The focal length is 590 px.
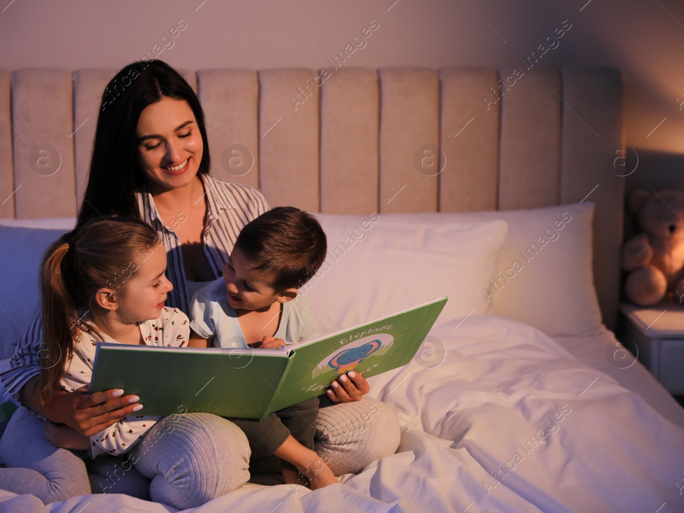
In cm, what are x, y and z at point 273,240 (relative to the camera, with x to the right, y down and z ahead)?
(-14, -3, 121)

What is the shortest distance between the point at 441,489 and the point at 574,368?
0.66 meters

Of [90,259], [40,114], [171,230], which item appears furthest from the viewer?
[40,114]

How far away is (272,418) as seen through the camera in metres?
1.23

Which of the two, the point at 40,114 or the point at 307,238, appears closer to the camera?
the point at 307,238

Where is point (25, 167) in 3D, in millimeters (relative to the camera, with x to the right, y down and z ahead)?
(-1070, -300, 1989)

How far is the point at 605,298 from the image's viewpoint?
226 cm

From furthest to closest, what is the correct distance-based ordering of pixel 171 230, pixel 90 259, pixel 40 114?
pixel 40 114, pixel 171 230, pixel 90 259

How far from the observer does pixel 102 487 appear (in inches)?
45.6

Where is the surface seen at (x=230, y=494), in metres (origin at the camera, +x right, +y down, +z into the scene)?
(-0.20, 0.43, 1.06)

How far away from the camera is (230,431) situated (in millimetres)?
1144

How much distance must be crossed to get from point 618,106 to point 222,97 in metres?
1.41

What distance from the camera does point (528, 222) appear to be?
79.9 inches

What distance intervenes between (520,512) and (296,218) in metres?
0.70

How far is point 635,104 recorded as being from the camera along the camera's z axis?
229 cm

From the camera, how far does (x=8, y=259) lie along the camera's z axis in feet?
5.56

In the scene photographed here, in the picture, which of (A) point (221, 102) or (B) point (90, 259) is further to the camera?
(A) point (221, 102)

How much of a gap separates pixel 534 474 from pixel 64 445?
0.91 m

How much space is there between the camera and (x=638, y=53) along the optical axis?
2251 mm

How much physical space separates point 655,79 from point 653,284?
2.55 ft

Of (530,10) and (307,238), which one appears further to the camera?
(530,10)

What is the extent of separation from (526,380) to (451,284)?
1.33 ft

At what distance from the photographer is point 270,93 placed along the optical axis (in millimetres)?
2067
